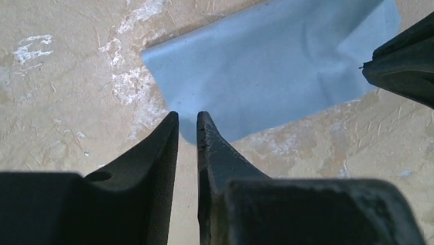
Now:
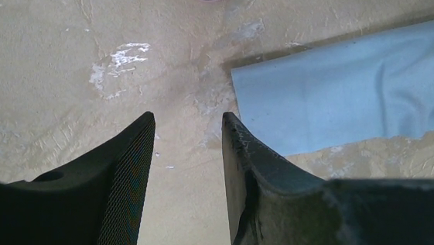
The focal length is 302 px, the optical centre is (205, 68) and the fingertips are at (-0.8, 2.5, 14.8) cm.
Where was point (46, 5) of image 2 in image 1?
out of view
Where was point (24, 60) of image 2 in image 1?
out of view
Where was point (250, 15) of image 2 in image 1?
out of view
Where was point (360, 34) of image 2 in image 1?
out of view
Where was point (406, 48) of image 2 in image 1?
[325, 3]
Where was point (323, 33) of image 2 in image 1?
out of view
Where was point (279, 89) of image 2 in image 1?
[199, 66]
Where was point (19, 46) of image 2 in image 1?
out of view
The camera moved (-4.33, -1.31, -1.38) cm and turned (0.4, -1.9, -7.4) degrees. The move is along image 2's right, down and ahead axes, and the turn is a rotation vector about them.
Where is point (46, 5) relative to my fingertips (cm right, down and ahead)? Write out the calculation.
Match in image 1: out of view, so can't triangulate
Depth ≈ 17.7 cm
Right of the camera = (x - centre x) * depth / focal length = (46 - 205) * 17.7 / 302 = -9.3 cm
Down from the camera = (y - centre y) * depth / focal length = (5 - 68) * 17.7 / 302 = -3.7 cm
Offset = (right, down, depth) - fingertips = (-9.3, -3.7, 17.7) - (-0.8, 2.5, 14.8) = (-8.5, -6.2, 2.9) cm
Between the fingers? no
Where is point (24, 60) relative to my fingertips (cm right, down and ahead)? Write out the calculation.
Match in image 1: out of view, so can't triangulate
Depth ≈ 18.8 cm
Right of the camera = (x - centre x) * depth / focal length = (24 - 205) * 18.8 / 302 = -11.3 cm
Down from the camera = (y - centre y) * depth / focal length = (60 - 68) * 18.8 / 302 = -0.5 cm
Offset = (right, down, depth) - fingertips = (-11.3, -0.5, 18.8) - (-0.8, 2.5, 14.8) = (-10.5, -3.0, 4.0) cm
Between the fingers? no
